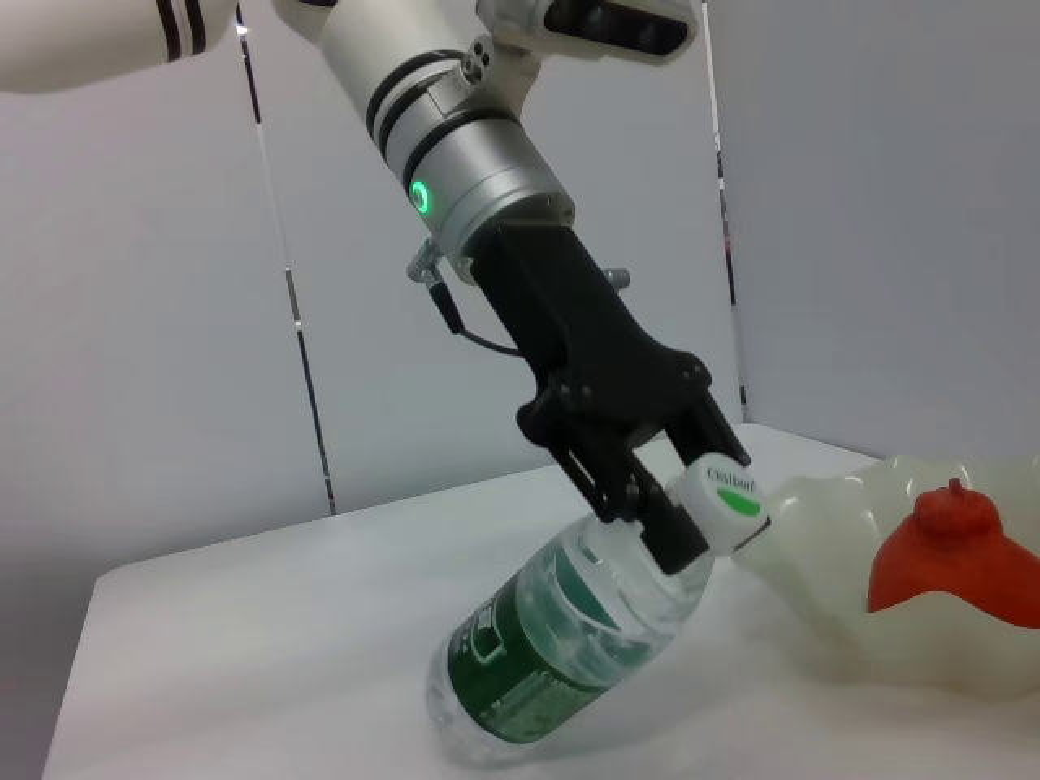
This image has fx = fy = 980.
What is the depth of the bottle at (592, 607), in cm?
36.7
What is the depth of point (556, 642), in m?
0.372
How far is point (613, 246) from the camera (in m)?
0.903
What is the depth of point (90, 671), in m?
0.589
